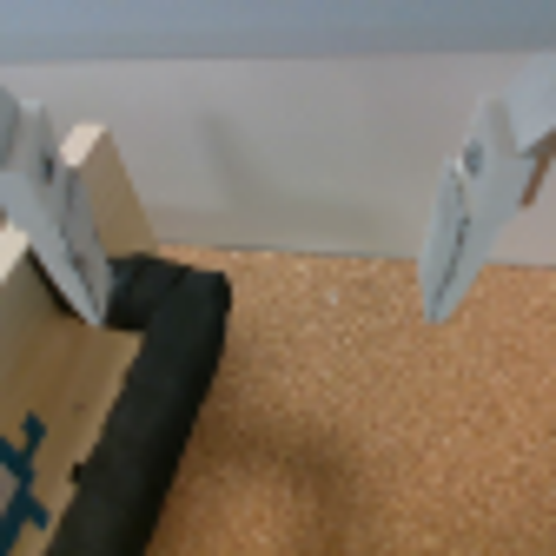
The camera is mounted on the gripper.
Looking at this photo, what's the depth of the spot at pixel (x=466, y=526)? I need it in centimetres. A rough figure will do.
34

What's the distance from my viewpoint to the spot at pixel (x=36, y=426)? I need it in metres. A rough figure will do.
0.29

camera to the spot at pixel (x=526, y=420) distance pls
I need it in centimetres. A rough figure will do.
38

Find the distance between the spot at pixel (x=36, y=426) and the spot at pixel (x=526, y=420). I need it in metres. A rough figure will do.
0.25

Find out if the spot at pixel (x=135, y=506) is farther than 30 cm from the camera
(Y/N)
N.

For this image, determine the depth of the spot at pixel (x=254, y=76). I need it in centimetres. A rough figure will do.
39

